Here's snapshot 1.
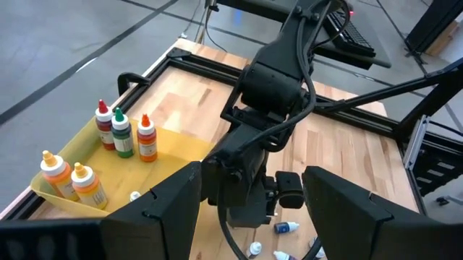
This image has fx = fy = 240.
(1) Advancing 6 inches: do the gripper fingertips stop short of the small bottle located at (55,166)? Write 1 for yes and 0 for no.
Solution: 1
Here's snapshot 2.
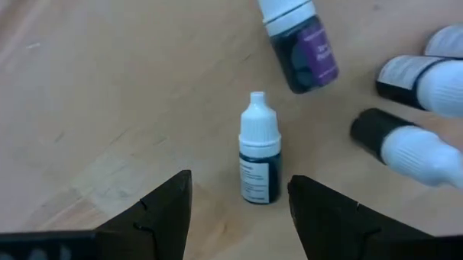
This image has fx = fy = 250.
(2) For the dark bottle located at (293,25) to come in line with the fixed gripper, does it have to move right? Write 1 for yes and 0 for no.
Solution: 0
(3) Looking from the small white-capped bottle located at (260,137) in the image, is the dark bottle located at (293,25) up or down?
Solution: up
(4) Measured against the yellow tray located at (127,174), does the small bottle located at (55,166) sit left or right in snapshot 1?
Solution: left
